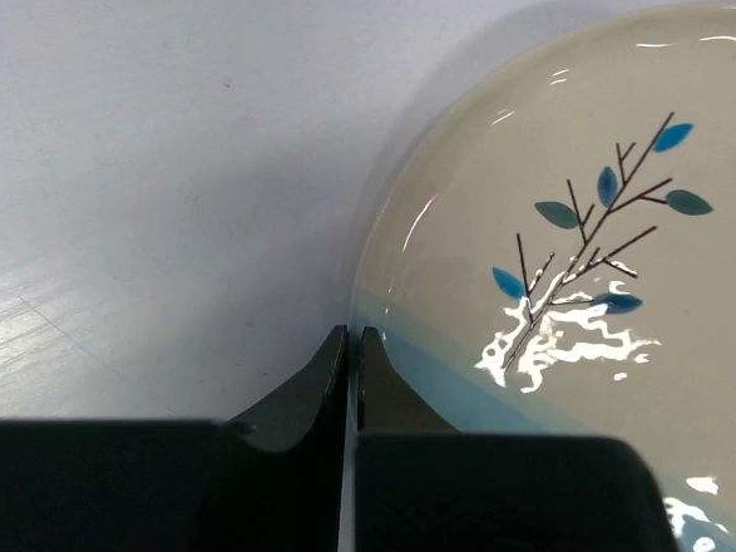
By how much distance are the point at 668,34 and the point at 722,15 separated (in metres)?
0.019

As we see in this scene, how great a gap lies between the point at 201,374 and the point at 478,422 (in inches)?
3.13

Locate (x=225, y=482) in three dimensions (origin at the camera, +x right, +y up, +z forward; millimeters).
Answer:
(-10, -15, 36)

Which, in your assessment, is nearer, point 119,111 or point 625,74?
point 119,111

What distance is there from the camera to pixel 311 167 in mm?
144

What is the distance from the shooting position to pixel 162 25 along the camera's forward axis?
0.128 metres

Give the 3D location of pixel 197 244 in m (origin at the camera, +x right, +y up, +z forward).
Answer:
(-0.045, 0.008, 0.131)

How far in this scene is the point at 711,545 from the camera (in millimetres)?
152

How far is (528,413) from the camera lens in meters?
0.145

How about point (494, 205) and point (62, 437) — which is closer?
point (62, 437)

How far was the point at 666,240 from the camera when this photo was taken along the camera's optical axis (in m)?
0.148

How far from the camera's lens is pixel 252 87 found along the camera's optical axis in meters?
0.137

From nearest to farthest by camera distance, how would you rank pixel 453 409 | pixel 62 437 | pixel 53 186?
pixel 62 437
pixel 53 186
pixel 453 409

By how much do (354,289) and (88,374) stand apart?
0.072 m

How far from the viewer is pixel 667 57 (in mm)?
149

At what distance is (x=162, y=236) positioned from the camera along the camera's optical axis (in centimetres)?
12.7

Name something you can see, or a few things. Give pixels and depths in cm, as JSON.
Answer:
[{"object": "plate", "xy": [577, 262], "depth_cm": 14.5}]

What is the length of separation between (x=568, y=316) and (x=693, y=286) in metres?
0.042
